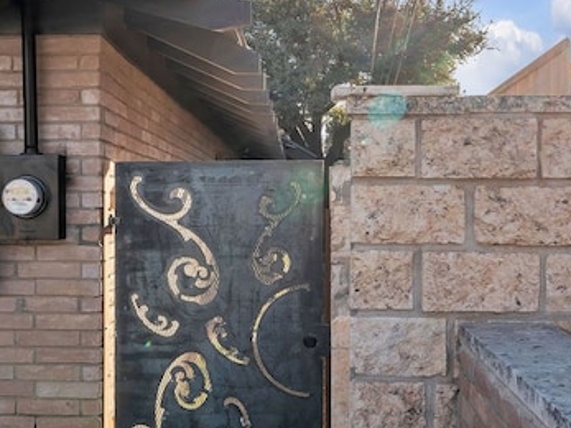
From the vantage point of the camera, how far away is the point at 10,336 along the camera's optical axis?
159 inches

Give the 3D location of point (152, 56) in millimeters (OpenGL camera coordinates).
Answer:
(-865, 1017, -5278)

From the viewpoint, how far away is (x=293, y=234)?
413 cm

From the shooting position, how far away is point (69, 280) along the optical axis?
13.2 ft

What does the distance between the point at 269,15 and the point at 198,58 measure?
17.4 m

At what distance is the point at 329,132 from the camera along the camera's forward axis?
77.3 feet

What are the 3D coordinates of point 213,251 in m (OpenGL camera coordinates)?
(-0.37, -0.19, -4.15)

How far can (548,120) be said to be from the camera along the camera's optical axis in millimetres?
2500

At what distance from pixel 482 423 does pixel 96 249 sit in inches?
95.2

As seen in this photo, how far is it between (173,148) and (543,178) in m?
4.40

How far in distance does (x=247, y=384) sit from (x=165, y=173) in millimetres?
1161

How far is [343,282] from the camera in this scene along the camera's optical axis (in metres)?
4.04

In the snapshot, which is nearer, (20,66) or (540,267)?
(540,267)

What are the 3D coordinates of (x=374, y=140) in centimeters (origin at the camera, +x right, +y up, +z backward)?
(27, 23, -254)

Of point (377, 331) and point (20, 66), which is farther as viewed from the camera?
point (20, 66)

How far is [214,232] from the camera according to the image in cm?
415

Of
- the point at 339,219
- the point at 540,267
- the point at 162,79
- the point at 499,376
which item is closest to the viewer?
the point at 499,376

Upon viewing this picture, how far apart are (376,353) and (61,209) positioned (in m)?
2.05

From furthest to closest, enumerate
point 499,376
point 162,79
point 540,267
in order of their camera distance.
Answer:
1. point 162,79
2. point 540,267
3. point 499,376

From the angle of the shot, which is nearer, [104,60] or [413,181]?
[413,181]

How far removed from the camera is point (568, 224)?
249 centimetres

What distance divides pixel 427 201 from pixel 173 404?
2165 mm

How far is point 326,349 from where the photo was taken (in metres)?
4.12
